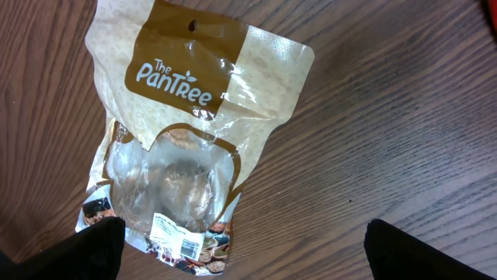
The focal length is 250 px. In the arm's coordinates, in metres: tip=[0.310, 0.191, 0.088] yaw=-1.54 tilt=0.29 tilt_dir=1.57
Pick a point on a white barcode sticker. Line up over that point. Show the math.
White barcode sticker: pixel (183, 242)
Where the gripper would land: (286, 135)
Offset right in the picture ≈ -0.078 m
Offset up in the picture ≈ -0.100 m
Picture right, in the arm's axes = (cos(yaw), sin(yaw)) = (cos(-1.54), sin(-1.54)) = (0.031, -1.000)
Picture up, in the arm's axes = (-sin(yaw), cos(yaw)) = (1.000, 0.031)
Move = offset right · picture right + offset up · picture up = -0.078 · (0.031, -1.000) + (-0.100) · (1.000, 0.031) = (-0.102, 0.075) m
Target = tip + move = (0.310, 0.191) + (-0.102, 0.075) = (0.208, 0.266) m
Length of the move = √((-0.102)² + 0.075²) = 0.127 m
Lined up to begin with (within 0.02 m)? 0.127 ≥ 0.02, so no
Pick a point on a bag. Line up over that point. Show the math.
Bag: pixel (200, 76)
Where the gripper would land: (286, 135)
Offset right in the picture ≈ -0.055 m
Offset up in the picture ≈ 0.042 m
Picture right, in the arm's axes = (cos(yaw), sin(yaw)) = (cos(-1.54), sin(-1.54)) = (0.031, -1.000)
Picture up, in the arm's axes = (-sin(yaw), cos(yaw)) = (1.000, 0.031)
Move = offset right · picture right + offset up · picture up = -0.055 · (0.031, -1.000) + 0.042 · (1.000, 0.031) = (0.040, 0.056) m
Target = tip + move = (0.310, 0.191) + (0.040, 0.056) = (0.350, 0.247) m
Length of the move = √(0.040² + 0.056²) = 0.069 m
Lined up to begin with (within 0.02 m)? 0.069 ≥ 0.02, so no
